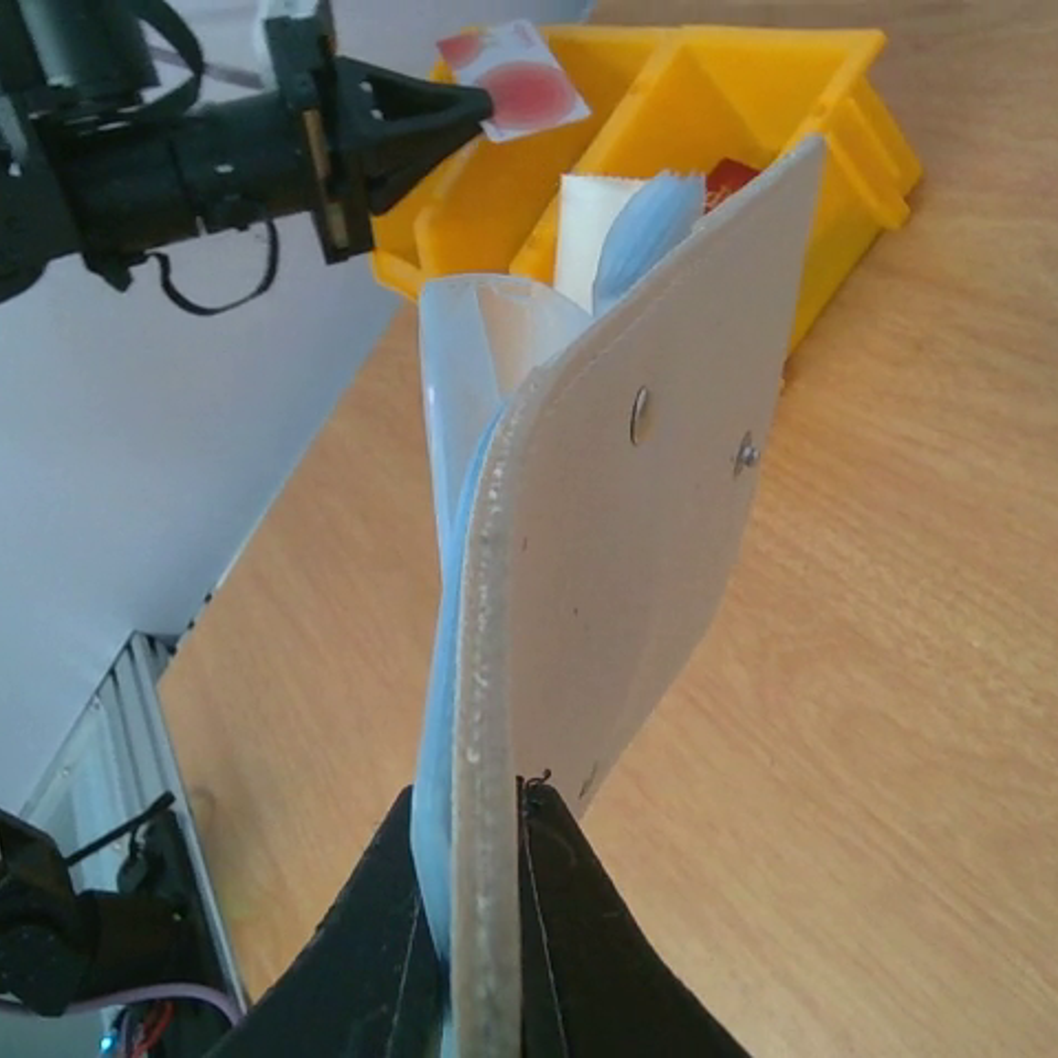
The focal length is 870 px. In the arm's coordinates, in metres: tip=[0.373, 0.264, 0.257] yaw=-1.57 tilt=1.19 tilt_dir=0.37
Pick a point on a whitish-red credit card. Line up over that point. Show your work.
Whitish-red credit card: at (505, 60)
Going straight down, the gripper lands at: (1049, 995)
Gap right in the picture ≈ -0.085 m
Gap up in the picture ≈ 0.427 m
Picture right, in the arm's axes = (cos(yaw), sin(yaw)) = (cos(-1.57), sin(-1.57)) = (0.001, -1.000)
Picture up, in the arm's axes = (-sin(yaw), cos(yaw)) = (1.000, 0.001)
Move = gap right × picture right + gap up × picture up = -0.085 × (0.001, -1.000) + 0.427 × (1.000, 0.001) = (0.427, 0.085) m
New position = tip + move = (0.373, 0.264) + (0.427, 0.085) = (0.800, 0.349) m
Length of the move = √(0.427² + 0.085²) = 0.435 m
Lined up already (within 0.02 m)? 0.435 ≥ 0.02, so no
